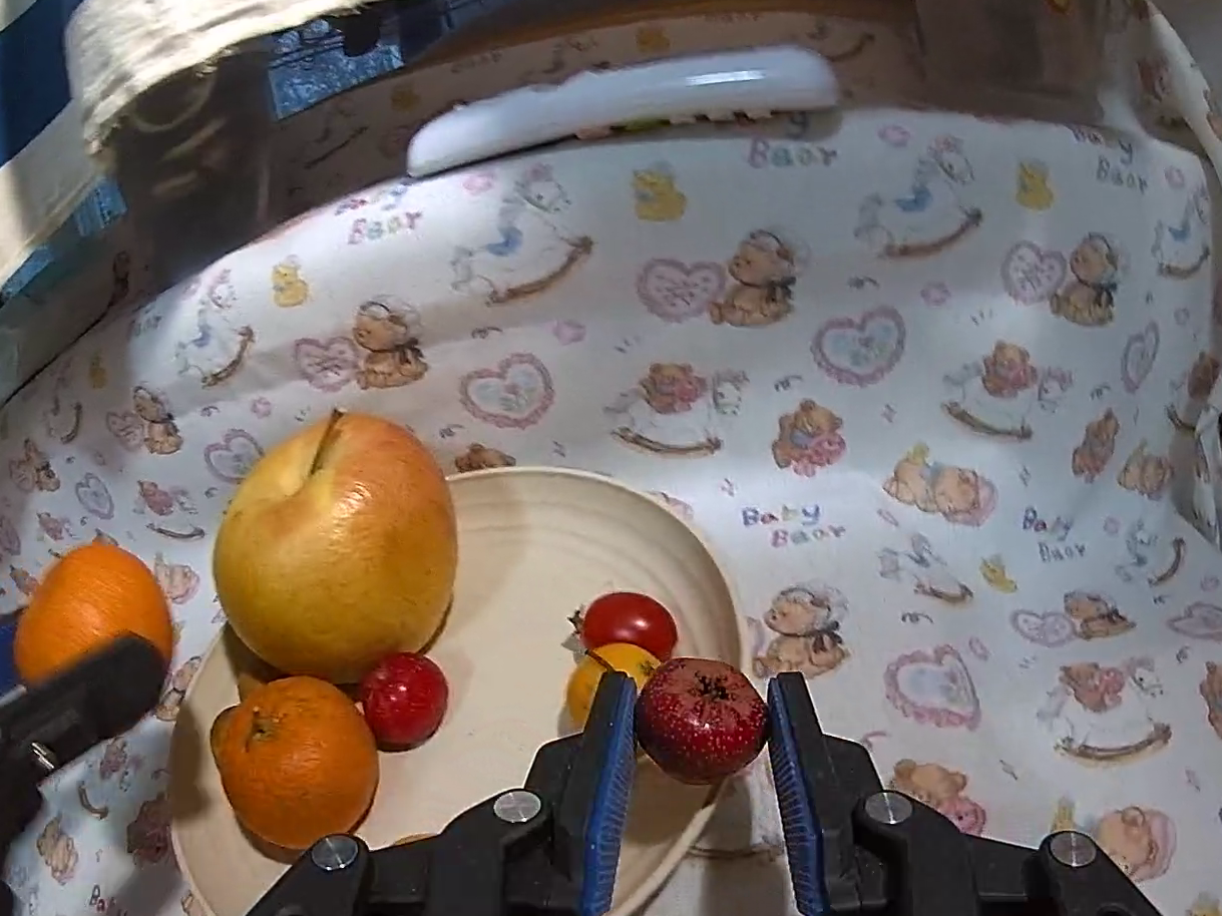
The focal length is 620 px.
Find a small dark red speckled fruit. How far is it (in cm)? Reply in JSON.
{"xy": [699, 712], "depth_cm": 11.2}
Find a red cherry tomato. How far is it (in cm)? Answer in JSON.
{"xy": [621, 616], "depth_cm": 17.2}
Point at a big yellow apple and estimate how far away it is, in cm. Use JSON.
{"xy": [337, 539], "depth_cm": 14.5}
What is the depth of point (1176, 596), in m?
0.204
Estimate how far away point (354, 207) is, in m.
0.164
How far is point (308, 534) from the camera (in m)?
0.142
